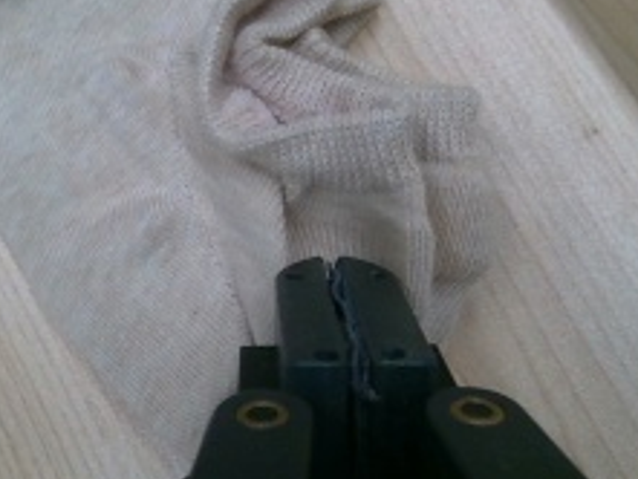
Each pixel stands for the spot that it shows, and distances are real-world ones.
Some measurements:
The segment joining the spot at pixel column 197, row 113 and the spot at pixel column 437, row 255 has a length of 4.9 cm.
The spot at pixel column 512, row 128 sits 12.2 cm from the camera.
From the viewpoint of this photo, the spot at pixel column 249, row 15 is 11.4 cm away.
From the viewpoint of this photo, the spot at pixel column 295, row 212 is 10.8 cm away.
